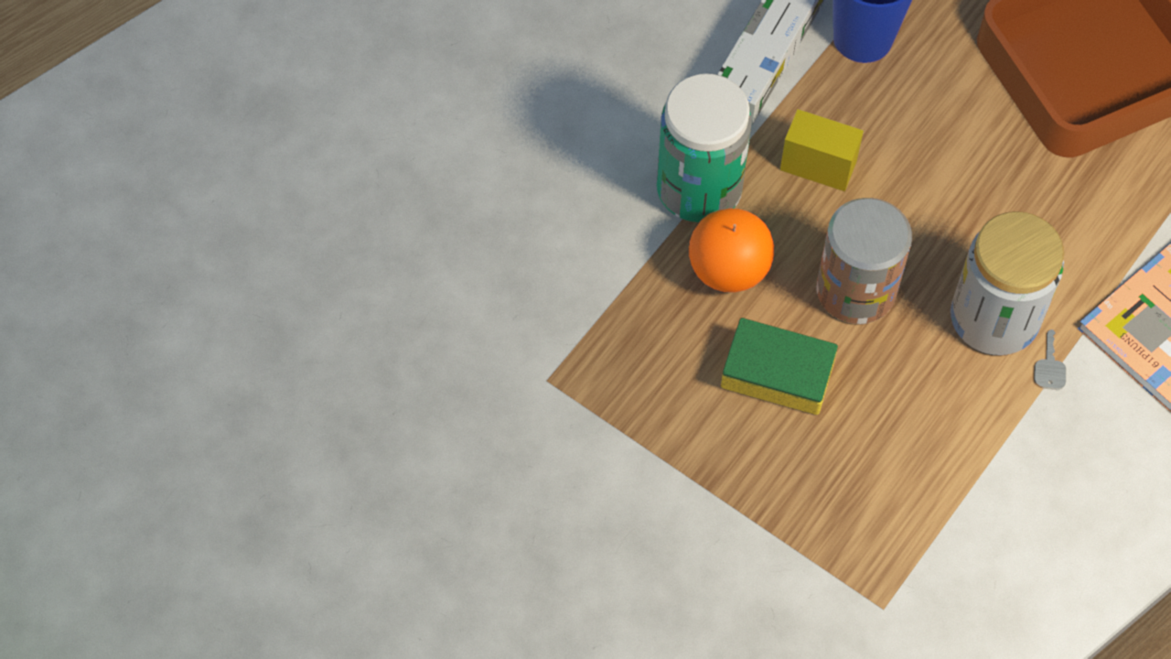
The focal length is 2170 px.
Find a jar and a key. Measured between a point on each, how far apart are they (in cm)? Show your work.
Jar: pixel (703, 146), depth ≈ 192.5 cm
Key: pixel (1050, 368), depth ≈ 197.0 cm
Gap across the image ≈ 37.4 cm
Depth gap = 197.0 - 192.5 = 4.5 cm
Straight-line distance = √(gap across the image² + depth gap²) = √(37.4² + 4.5²) = 37.7 cm
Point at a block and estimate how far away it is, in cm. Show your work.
Location: (821, 150)
Edge pixels: (785, 138), (856, 161)
Span in the image = √((856 - 785)² + (161 - 138)²) = 75 px
Actual span ≈ 7.0 cm
Distance = focal length × actual span / span in the image = 2170 × 7.0 / 75 = 202.5 cm
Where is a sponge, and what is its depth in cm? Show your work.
Location: (778, 365)
Edge pixels: (729, 351), (828, 379)
Span in the image = √((828 - 729)² + (379 - 351)²) = 103 px
Actual span ≈ 9.2 cm
Distance = focal length × actual span / span in the image = 2170 × 9.2 / 103 = 193.8 cm
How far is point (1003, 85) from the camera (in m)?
2.115
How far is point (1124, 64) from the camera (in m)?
2.124
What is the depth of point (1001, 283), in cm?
187.1
